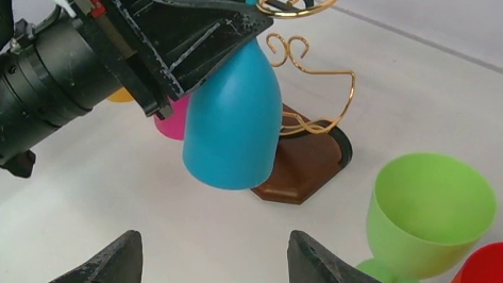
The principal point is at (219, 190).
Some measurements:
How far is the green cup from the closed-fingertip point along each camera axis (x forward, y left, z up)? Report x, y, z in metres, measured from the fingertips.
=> [0.193, -0.178, 0.004]
